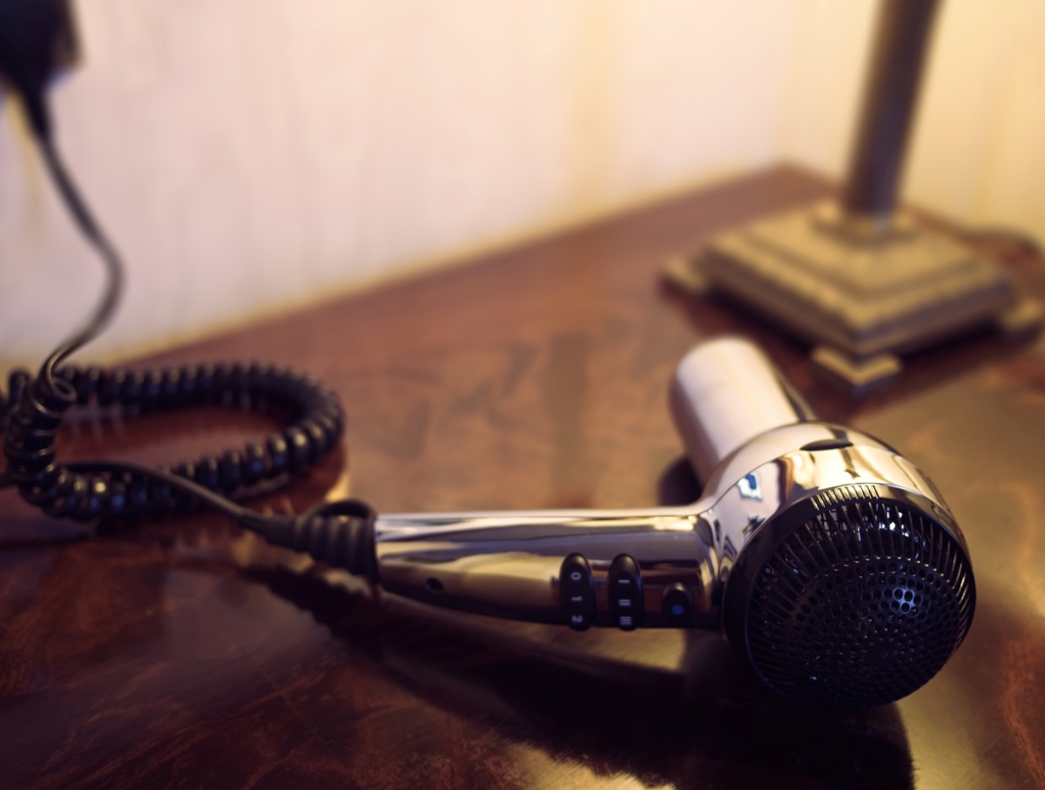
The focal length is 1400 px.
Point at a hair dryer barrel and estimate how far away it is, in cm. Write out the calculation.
Pixel: (728, 401)
Edge pixels: (679, 434), (775, 369)
Apparent span = sqrt((775 - 679)^2 + (434 - 369)^2) = 116 px
True span ≈ 4.5 cm
Depth = focal length * true span / apparent span = 1400 * 4.5 / 116 = 54.3 cm
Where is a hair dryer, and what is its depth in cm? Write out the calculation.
Pixel: (732, 553)
Edge pixels: (361, 543), (967, 558)
Apparent span = sqrt((967 - 361)^2 + (558 - 543)^2) = 606 px
True span ≈ 20.0 cm
Depth = focal length * true span / apparent span = 1400 * 20.0 / 606 = 46.2 cm
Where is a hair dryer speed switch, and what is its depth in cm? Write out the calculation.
Pixel: (576, 592)
Edge pixels: (573, 554), (581, 631)
Apparent span = sqrt((581 - 573)^2 + (631 - 554)^2) = 77 px
True span ≈ 2.6 cm
Depth = focal length * true span / apparent span = 1400 * 2.6 / 77 = 47.3 cm
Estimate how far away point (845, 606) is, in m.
0.436
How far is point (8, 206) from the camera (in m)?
0.649
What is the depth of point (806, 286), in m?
0.663
